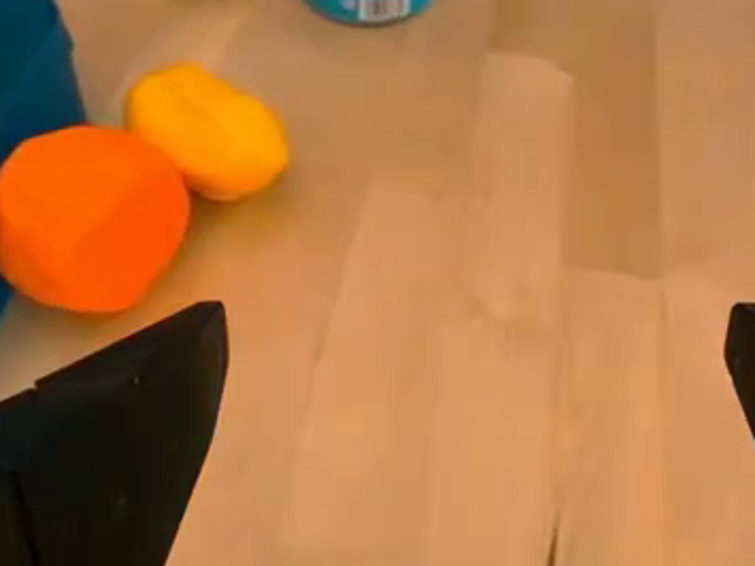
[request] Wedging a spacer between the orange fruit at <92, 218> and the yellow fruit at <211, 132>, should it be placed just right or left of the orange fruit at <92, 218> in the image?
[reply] Right.
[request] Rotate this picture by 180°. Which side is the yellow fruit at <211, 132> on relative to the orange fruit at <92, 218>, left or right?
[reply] Left.
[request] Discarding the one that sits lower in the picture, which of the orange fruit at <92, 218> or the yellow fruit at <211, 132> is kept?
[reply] The yellow fruit.
